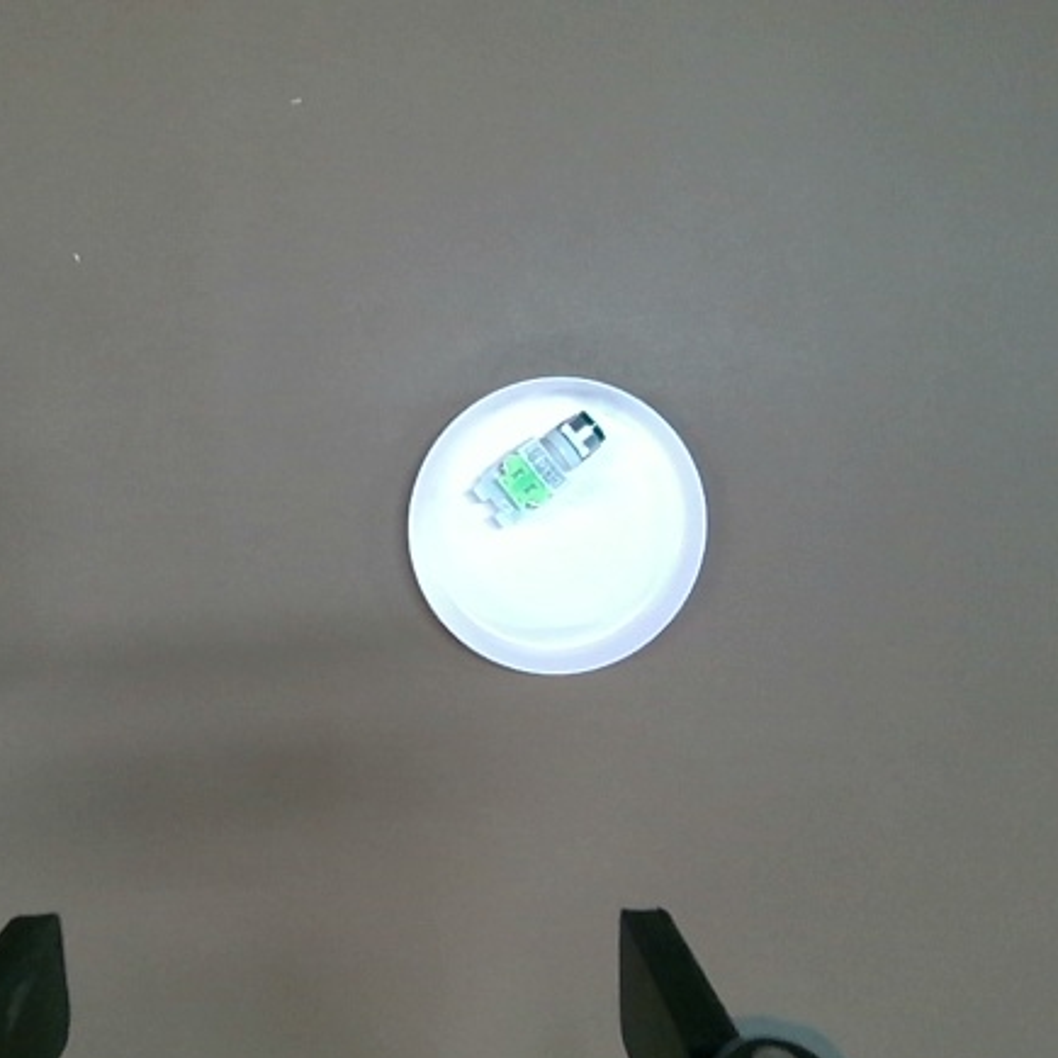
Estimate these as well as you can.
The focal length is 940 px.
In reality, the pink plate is 186 millimeters wide.
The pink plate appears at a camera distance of 602 millimeters.
